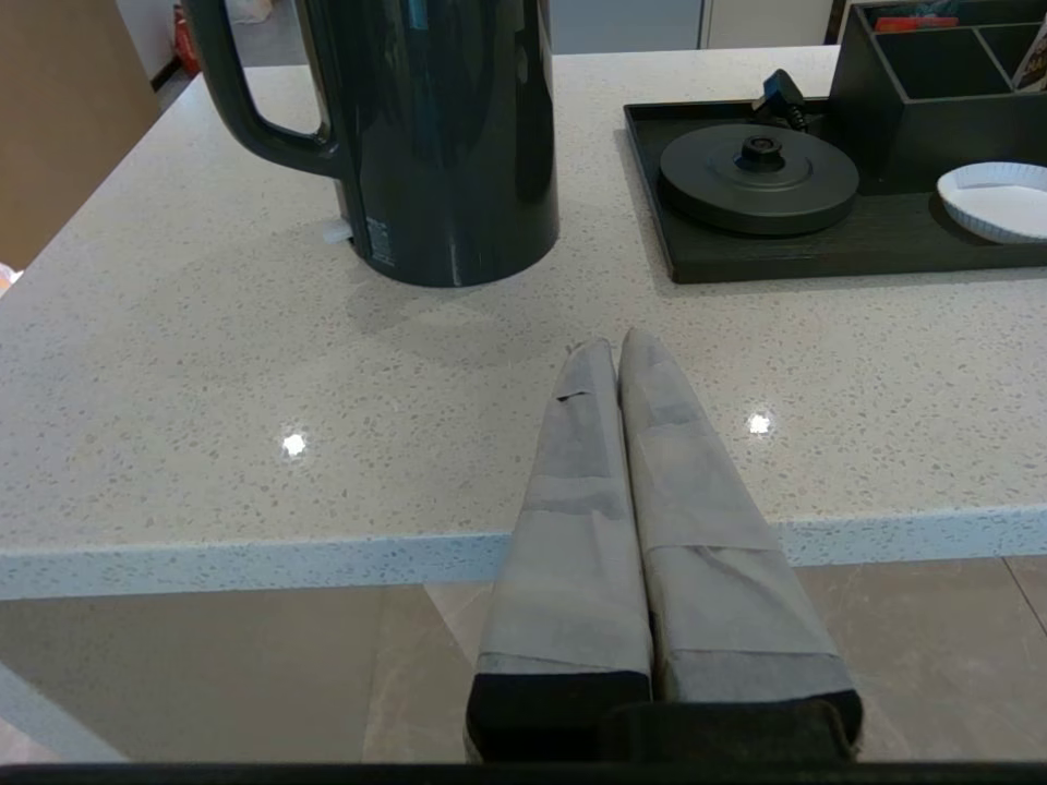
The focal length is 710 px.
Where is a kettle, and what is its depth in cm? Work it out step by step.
Location: (442, 131)
Edge pixels: (241, 143), (554, 143)
Apparent span = 554 - 241 = 313 px
True span ≈ 16.8 cm
Depth = focal length × true span / apparent span = 710 × 16.8 / 313 = 38.1 cm
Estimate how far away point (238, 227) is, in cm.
50.3
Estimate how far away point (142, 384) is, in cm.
38.9
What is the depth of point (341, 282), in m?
0.452
